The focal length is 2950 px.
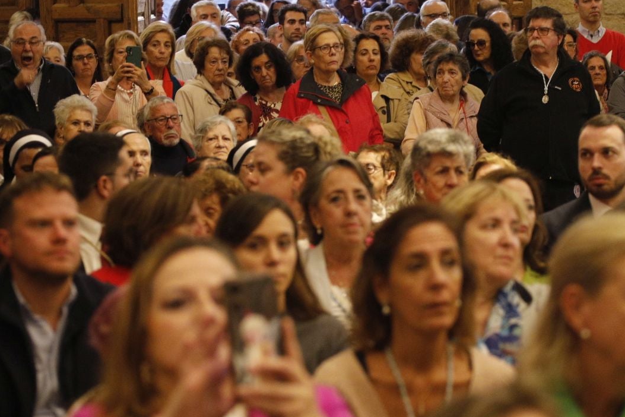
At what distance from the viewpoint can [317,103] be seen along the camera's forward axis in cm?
1625

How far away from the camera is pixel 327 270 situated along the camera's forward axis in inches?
370

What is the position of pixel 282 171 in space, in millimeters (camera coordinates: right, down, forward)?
(-116, -142, 11284)

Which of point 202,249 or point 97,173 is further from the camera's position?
point 97,173

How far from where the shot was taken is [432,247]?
660 cm

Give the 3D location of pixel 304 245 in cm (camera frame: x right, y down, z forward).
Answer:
(-3, 13, 1005)

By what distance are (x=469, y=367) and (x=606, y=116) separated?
5.41 meters

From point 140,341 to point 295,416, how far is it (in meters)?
0.72

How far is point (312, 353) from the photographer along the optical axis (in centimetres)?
755

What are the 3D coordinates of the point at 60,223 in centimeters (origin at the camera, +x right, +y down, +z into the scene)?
(-66, 4, 774)

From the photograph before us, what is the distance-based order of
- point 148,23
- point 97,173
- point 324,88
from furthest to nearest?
point 148,23 → point 324,88 → point 97,173

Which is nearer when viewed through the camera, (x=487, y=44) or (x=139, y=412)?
(x=139, y=412)

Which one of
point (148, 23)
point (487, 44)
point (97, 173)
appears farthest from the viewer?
point (148, 23)

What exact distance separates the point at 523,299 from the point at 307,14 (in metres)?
15.2

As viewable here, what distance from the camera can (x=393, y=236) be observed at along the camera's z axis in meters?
6.74

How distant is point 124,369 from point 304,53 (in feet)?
44.3

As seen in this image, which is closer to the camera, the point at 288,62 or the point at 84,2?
the point at 288,62

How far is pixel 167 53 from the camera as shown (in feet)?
57.6

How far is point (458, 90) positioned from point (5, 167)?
512 centimetres

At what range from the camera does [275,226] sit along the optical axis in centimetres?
791

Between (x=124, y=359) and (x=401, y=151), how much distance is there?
1149 centimetres

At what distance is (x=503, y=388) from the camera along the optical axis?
4.28m

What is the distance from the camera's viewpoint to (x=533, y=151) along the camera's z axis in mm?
16687
